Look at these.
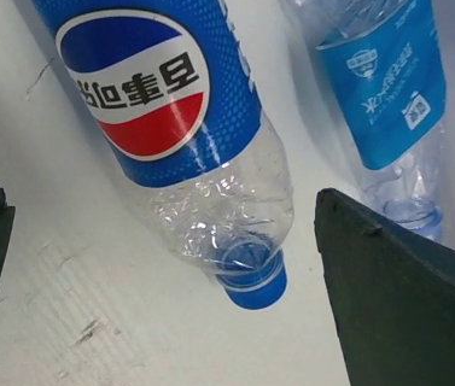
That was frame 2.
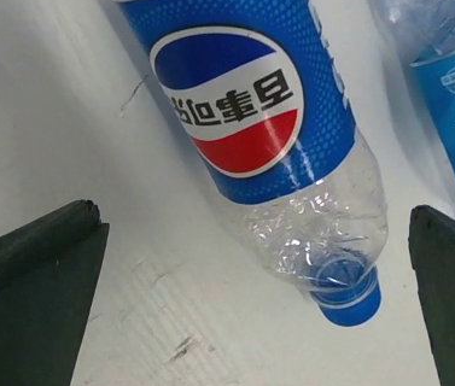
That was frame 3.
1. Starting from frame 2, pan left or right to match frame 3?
left
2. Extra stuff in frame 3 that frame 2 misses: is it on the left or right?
left
